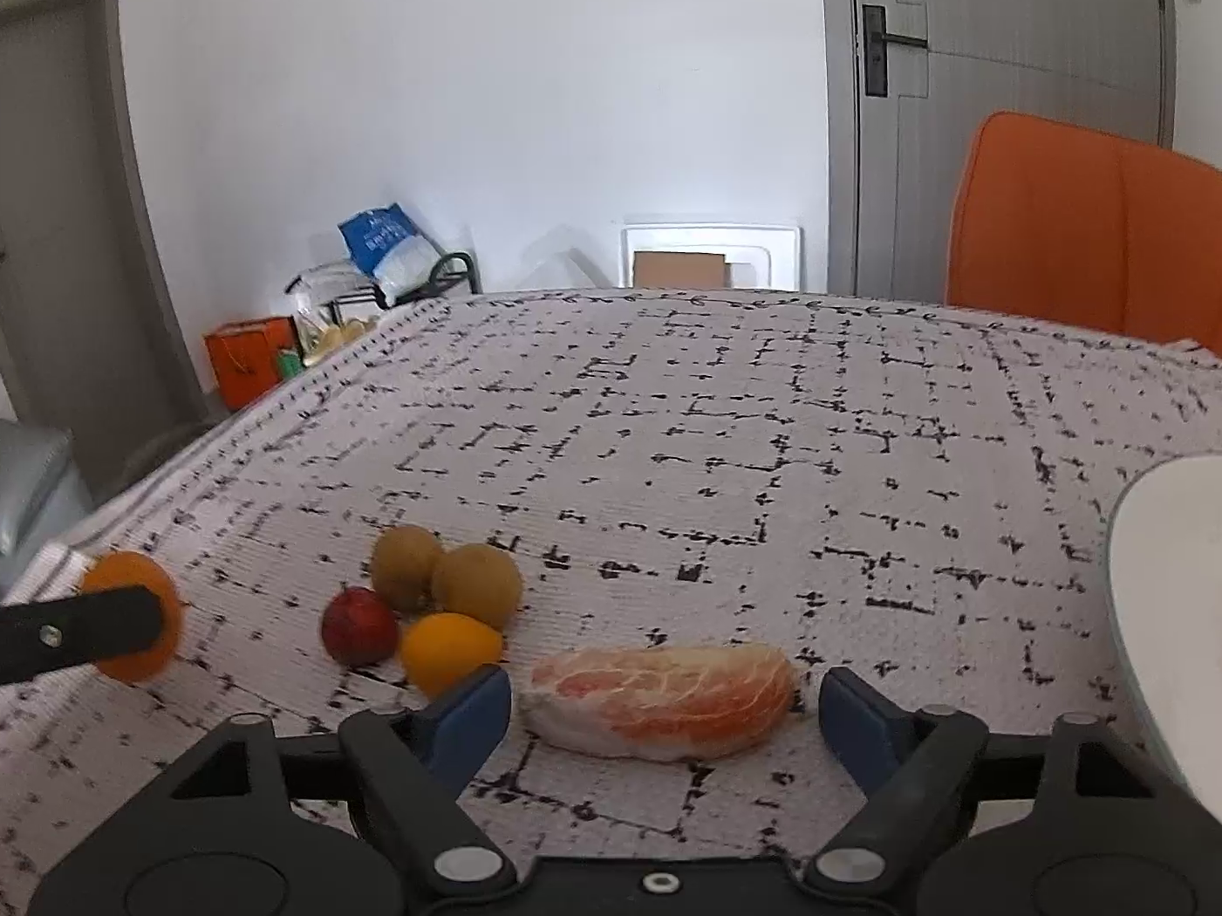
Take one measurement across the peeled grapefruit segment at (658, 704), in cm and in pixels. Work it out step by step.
True size ≈ 2.8 cm
Edge pixels: (657, 647), (661, 763)
Apparent size = √((661 - 657)² + (763 - 647)²) = 116 px
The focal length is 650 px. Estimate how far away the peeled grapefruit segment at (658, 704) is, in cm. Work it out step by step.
Depth = focal length · true size / apparent size = 650 · 2.8 / 116 = 15.7 cm
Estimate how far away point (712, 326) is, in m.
0.380
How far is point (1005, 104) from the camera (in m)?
1.132
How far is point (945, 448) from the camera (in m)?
0.247
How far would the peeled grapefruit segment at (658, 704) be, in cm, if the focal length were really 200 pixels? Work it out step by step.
Depth = focal length · true size / apparent size = 200 · 2.8 / 116 = 4.8 cm
